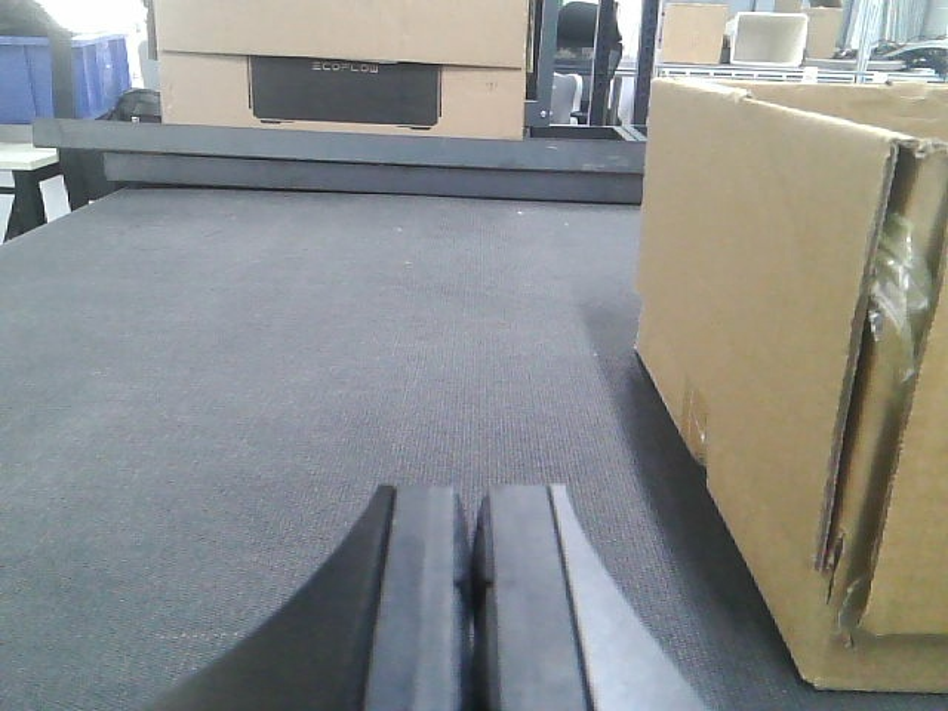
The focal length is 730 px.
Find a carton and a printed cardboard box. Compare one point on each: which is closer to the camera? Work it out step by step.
Carton: at (770, 328), depth ≈ 28.5 cm
Printed cardboard box: at (342, 67), depth ≈ 101.8 cm
Compare the depths: 28.5 < 101.8
Closer to the camera: carton
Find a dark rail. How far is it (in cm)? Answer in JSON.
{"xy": [342, 156], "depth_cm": 99.9}
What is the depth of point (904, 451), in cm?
21.7
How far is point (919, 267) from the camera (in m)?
0.205
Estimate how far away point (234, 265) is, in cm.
70.2
